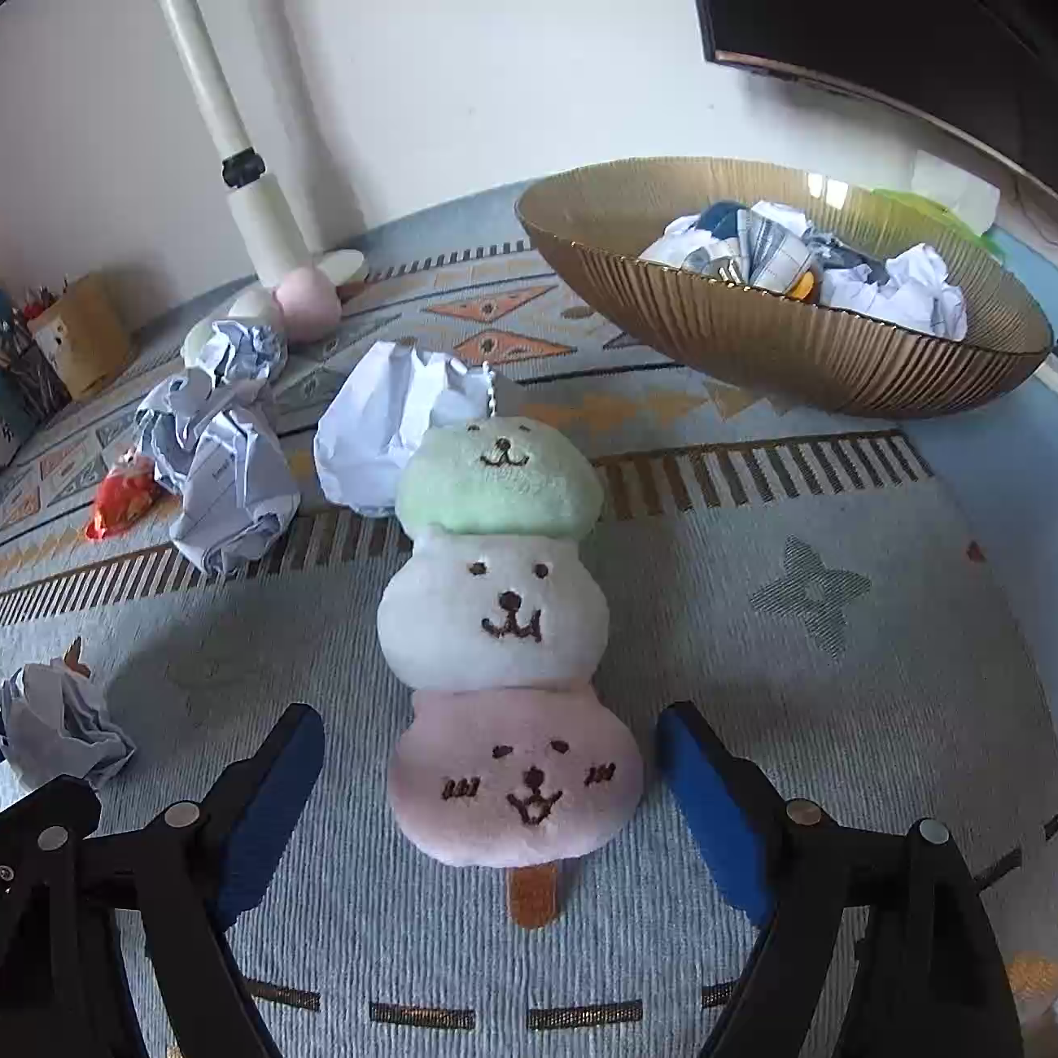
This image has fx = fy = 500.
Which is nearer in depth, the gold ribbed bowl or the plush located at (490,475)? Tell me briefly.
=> The plush, by the look of it.
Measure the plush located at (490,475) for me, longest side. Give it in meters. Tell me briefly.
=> around 0.050 m
